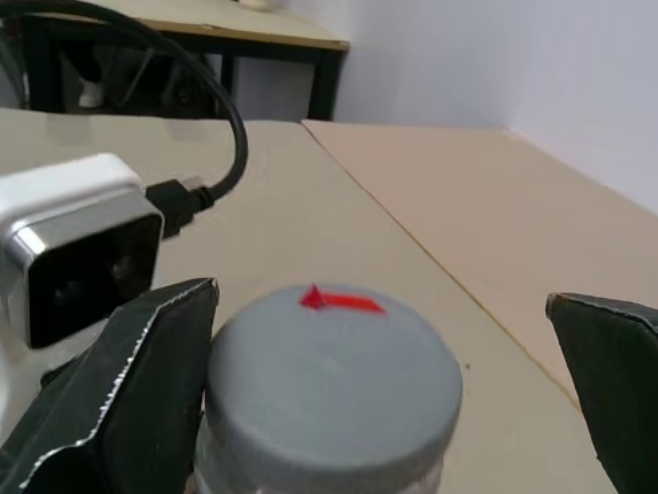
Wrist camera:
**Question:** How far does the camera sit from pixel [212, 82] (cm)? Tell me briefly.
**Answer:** It's 22.2 centimetres away.

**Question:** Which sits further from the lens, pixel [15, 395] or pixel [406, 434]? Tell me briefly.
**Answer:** I think pixel [15, 395].

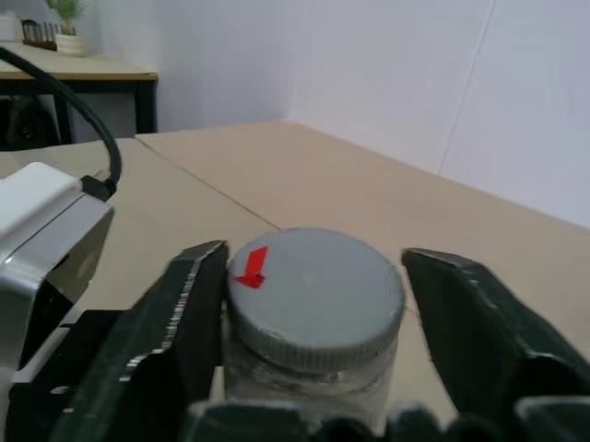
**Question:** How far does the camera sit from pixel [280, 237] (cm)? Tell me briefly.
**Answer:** It's 10.1 centimetres away.

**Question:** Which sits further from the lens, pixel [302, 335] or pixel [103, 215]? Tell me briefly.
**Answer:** I think pixel [103, 215].

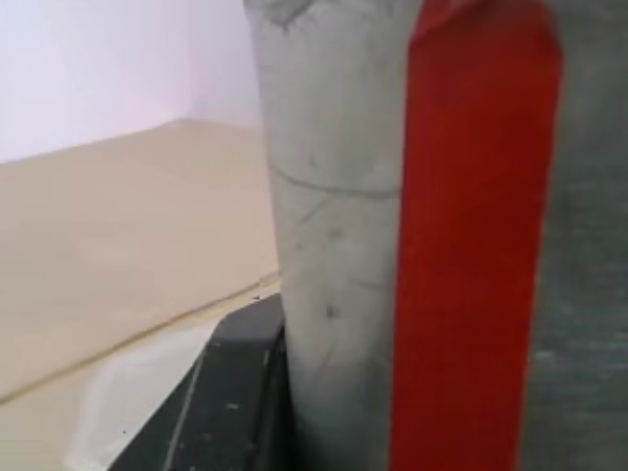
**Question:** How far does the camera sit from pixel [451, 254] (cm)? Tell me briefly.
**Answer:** It's 5.7 centimetres away.

